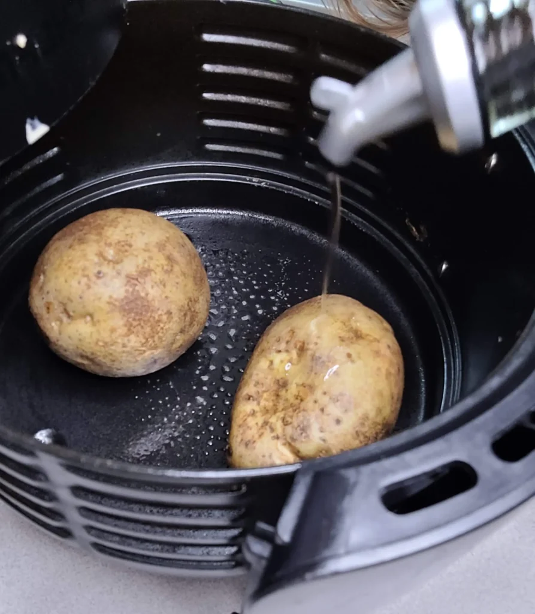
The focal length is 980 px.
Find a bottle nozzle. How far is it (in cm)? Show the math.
Position in the image: (368, 107)
Opposite edges: (319, 140), (418, 76)
Apparent span = sqrt((418 - 319)^2 + (140 - 76)^2) = 118 px
Real span: about 3.8 cm
Distance from the camera = focal length * real span / apparent span = 980 * 3.8 / 118 = 31.6 cm
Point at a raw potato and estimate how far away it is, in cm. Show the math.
Position in the image: (120, 292)
Opposite edges: (29, 289), (208, 296)
Apparent span = sqrt((208 - 29)^2 + (296 - 289)^2) = 179 px
Real span: about 7.7 cm
Distance from the camera = focal length * real span / apparent span = 980 * 7.7 / 179 = 42.2 cm
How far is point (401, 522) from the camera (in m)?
0.288
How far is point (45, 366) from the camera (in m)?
0.453
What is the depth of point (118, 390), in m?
0.447
